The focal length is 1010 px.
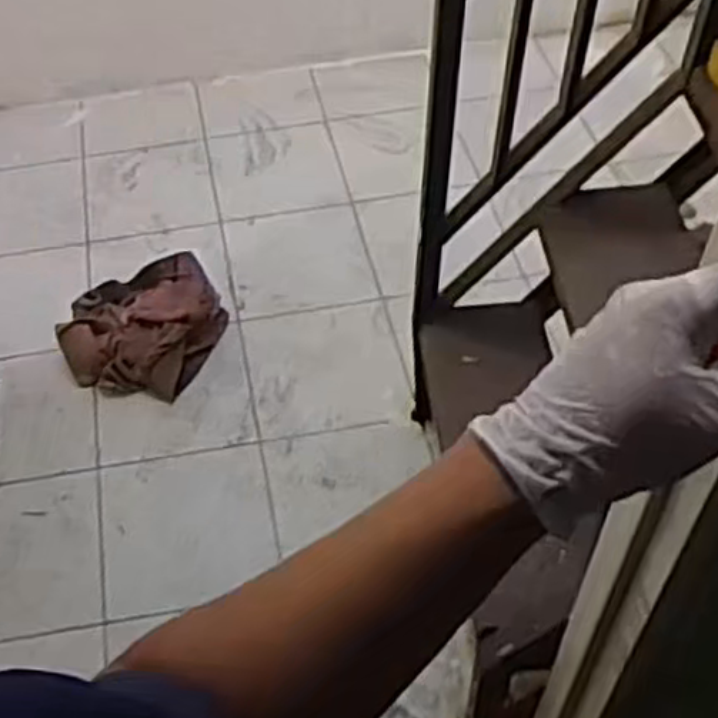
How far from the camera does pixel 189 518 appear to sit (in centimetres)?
171.9

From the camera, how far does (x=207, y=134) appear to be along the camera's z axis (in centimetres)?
222.7

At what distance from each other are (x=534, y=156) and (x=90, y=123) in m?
1.21

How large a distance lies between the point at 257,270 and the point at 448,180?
2.338ft

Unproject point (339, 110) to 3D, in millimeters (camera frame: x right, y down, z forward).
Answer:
(-46, -578, 2321)

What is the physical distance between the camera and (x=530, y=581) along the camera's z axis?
1364 mm

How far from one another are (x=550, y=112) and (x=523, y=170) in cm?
9.9

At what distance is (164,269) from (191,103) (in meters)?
0.62

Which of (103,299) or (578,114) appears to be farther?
(103,299)

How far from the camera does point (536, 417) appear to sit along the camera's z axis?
1.446 feet

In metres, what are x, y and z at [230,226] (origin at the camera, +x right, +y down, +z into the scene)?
(-0.270, -0.280, 2.099)

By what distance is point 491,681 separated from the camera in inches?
54.24

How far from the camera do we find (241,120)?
7.452 feet

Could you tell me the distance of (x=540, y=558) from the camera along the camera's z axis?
1351 millimetres

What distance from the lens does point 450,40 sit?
1.24 m

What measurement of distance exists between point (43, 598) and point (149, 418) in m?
0.35

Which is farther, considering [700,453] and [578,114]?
[578,114]

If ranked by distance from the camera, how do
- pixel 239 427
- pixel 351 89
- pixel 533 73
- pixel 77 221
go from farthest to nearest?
pixel 351 89, pixel 77 221, pixel 239 427, pixel 533 73

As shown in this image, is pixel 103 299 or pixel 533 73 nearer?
pixel 533 73

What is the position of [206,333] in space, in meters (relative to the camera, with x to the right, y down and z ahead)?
(-0.283, -0.048, 1.853)

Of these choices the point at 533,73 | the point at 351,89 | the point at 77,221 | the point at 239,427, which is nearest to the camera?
the point at 533,73

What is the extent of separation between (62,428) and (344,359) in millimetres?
589

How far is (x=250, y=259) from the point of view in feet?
6.71
